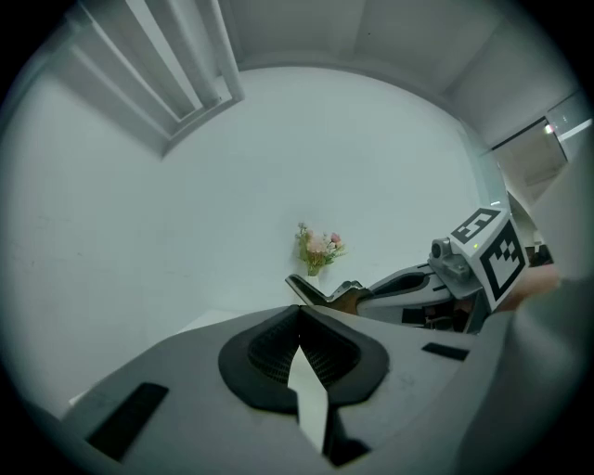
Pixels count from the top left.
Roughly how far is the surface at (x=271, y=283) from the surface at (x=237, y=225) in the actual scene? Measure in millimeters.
296 mm
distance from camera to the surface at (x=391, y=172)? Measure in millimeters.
619 mm
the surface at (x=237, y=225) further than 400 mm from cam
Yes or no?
yes
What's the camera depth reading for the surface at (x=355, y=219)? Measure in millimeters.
598 mm
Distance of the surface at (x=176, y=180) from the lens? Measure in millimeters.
623 mm
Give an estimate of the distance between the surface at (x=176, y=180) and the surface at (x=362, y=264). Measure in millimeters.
1083 mm
